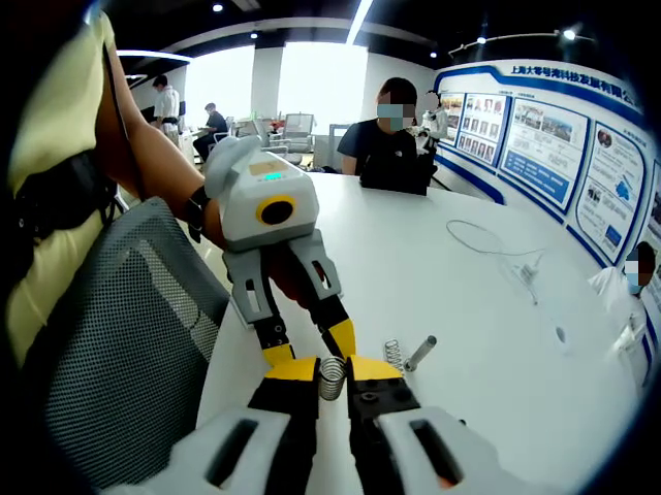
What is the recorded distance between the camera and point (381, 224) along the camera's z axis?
47.1 cm

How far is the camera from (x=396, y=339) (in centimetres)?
23.0

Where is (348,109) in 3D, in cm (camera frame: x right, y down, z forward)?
(28.8, -289.7, 362.8)

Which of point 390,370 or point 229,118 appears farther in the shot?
point 229,118

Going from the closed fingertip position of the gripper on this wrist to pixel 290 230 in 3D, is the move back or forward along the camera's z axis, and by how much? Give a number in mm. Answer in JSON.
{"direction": "forward", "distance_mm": 42}

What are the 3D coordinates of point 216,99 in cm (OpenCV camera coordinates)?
(-246.7, -327.2, 318.8)

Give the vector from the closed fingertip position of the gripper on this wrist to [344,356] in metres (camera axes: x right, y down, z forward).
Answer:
(0.004, 0.016, 0.030)

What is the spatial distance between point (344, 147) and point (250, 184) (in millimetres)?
992

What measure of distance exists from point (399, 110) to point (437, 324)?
2.863 feet

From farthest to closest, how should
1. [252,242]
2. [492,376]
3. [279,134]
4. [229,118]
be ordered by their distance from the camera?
[229,118] → [279,134] → [492,376] → [252,242]

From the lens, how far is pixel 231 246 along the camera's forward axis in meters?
0.156

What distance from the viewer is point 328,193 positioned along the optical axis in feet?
1.919

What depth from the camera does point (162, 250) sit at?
7.20 inches

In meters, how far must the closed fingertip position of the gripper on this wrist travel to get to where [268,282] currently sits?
0.085

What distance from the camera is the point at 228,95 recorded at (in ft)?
10.492

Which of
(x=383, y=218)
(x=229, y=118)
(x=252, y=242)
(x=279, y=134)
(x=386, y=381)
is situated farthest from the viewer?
(x=229, y=118)

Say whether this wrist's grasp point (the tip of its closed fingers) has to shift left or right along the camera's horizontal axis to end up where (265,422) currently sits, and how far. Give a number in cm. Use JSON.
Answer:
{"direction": "left", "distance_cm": 2.4}

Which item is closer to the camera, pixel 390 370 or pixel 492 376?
pixel 390 370

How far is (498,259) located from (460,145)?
3.470m

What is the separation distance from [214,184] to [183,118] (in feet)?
16.913

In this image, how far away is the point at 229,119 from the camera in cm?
313.9

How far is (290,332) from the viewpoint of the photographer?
0.239 metres

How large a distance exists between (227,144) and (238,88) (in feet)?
16.015

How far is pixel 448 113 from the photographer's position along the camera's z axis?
9.782ft

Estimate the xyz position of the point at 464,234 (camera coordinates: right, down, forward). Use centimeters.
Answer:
(33.3, -5.3, 48.5)

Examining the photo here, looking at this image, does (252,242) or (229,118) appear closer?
(252,242)

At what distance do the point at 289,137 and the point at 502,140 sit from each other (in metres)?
3.107
